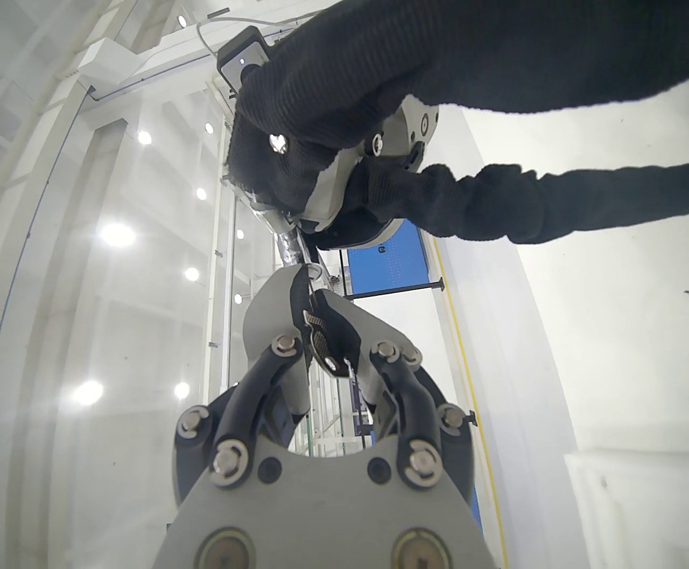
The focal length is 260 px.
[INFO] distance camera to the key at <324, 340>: 11cm.
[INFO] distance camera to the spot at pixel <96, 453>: 275cm.
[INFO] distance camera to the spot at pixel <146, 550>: 277cm.
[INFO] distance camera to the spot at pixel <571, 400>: 36cm.
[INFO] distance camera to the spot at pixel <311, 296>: 12cm.
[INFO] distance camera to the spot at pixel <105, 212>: 343cm.
